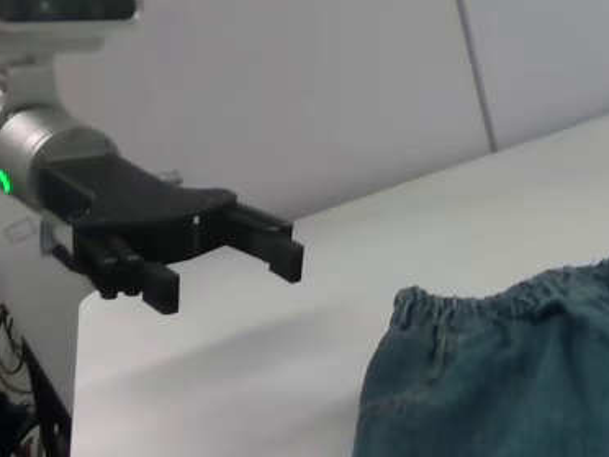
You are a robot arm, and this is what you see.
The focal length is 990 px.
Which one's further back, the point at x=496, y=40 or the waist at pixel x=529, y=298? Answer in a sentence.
Out of the point at x=496, y=40 and the waist at pixel x=529, y=298, the one further from the camera is the point at x=496, y=40.
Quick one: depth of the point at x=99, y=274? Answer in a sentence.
The point at x=99, y=274 lies at roughly 45.4 cm from the camera.
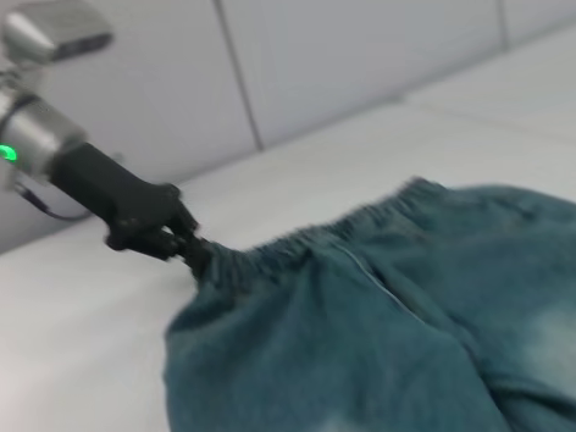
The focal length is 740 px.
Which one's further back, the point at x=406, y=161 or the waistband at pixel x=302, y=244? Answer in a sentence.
Out of the point at x=406, y=161 and the waistband at pixel x=302, y=244, the one further from the camera is the point at x=406, y=161.
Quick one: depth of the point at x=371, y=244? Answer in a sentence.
The point at x=371, y=244 lies at roughly 55.4 cm from the camera.
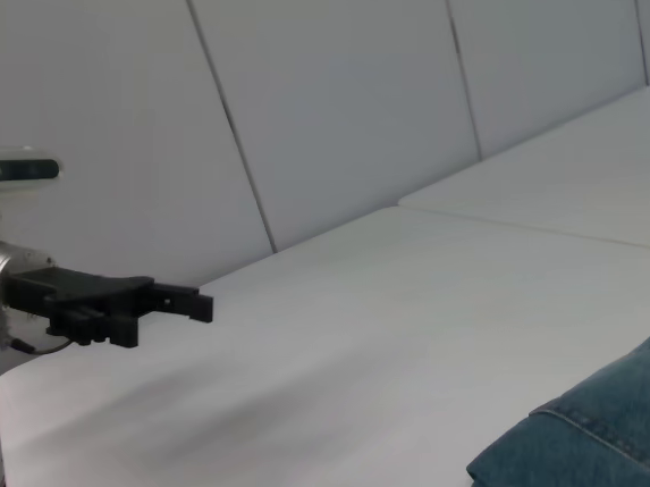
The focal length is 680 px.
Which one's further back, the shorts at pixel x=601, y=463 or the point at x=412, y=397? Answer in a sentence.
Out of the shorts at pixel x=601, y=463 and the point at x=412, y=397, the one further from the camera is the point at x=412, y=397.
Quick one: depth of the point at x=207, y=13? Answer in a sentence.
The point at x=207, y=13 lies at roughly 85.8 cm from the camera.
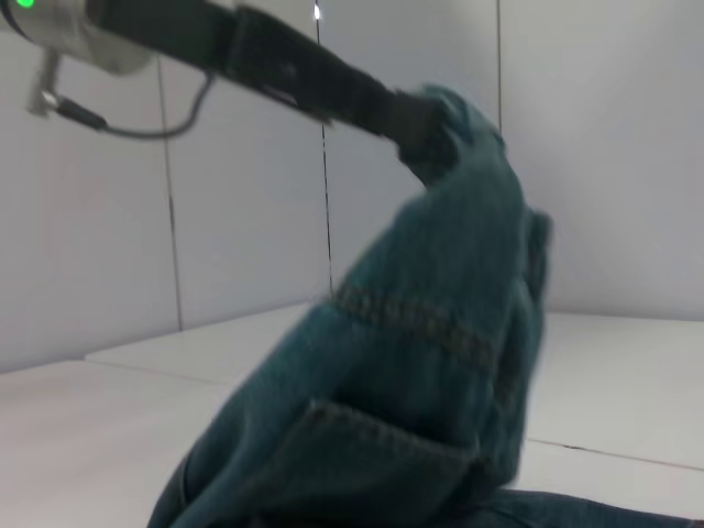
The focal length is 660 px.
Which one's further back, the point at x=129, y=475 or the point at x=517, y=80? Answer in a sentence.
Out of the point at x=129, y=475 and the point at x=517, y=80, the one further from the camera is the point at x=517, y=80.
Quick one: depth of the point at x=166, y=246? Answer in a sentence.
The point at x=166, y=246 lies at roughly 103.3 cm from the camera.
